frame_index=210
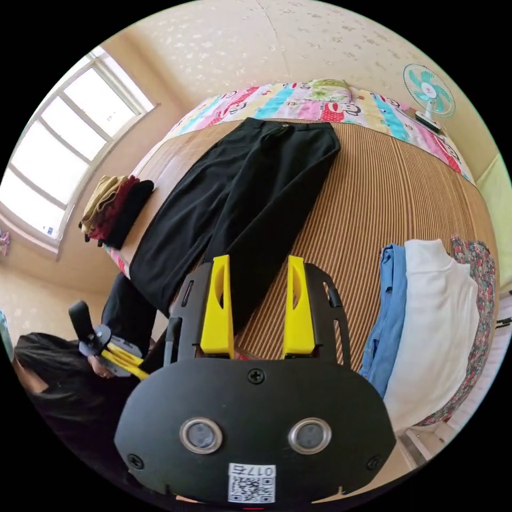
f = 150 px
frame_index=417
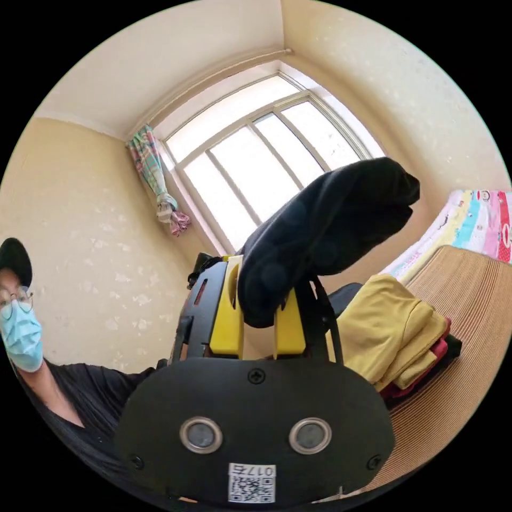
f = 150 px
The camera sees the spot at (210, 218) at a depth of 1435 mm.
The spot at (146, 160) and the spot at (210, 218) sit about 961 mm from each other.
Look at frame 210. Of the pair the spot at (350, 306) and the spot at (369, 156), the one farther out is the spot at (369, 156).
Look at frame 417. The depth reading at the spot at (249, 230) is 1424 mm.
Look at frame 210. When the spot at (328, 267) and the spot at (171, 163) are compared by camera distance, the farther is the spot at (171, 163).
